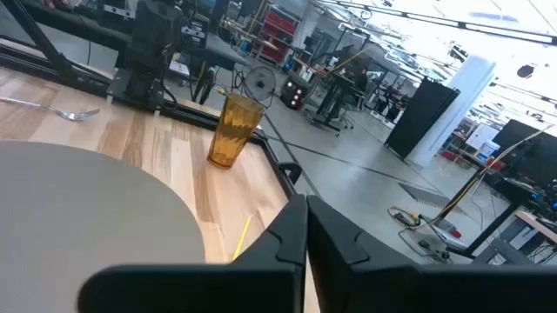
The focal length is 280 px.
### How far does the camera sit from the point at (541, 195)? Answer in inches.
97.9 inches

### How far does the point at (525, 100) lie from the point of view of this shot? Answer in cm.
469.7 centimeters

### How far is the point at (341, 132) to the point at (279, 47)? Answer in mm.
1954 millimeters

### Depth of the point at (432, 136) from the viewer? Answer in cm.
514.5 centimeters

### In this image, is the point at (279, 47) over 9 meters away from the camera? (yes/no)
No

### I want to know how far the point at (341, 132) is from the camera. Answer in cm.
536.2 centimeters

